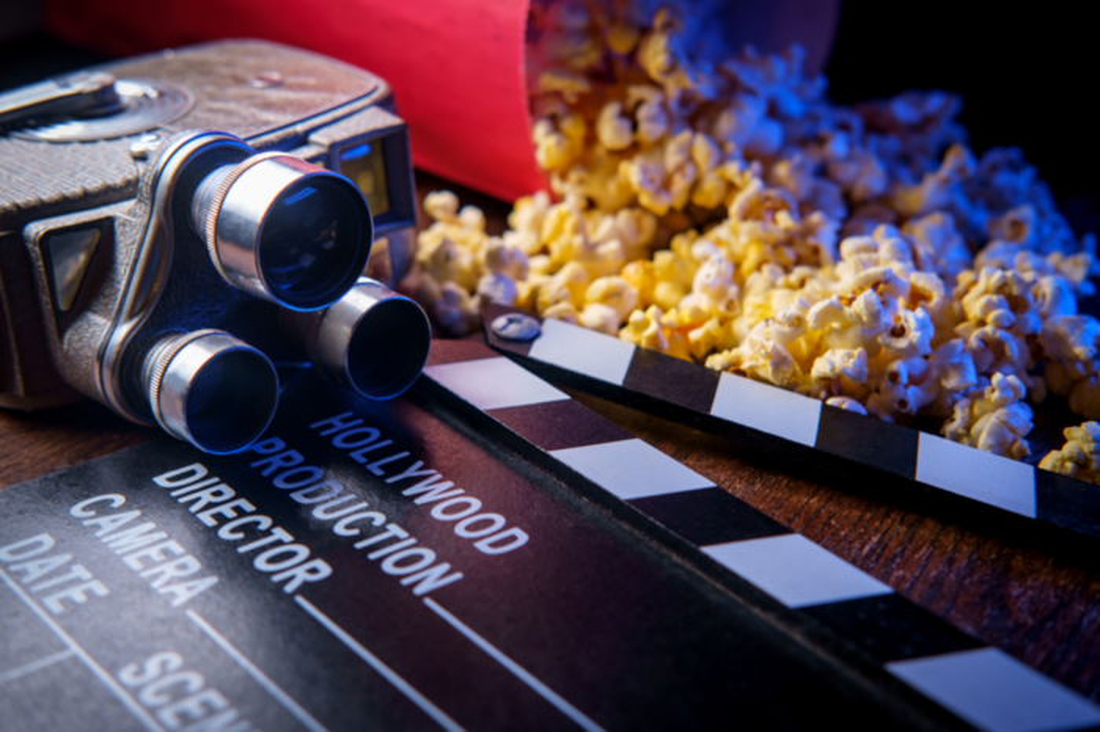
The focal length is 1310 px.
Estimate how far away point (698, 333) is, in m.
0.322
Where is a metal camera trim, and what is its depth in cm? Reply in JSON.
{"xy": [150, 267], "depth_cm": 26.9}
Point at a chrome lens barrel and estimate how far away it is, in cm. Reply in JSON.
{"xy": [285, 230], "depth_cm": 26.8}
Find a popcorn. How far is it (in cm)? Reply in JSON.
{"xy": [993, 418], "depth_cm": 28.4}
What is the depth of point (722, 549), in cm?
24.6
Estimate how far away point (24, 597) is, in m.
0.239
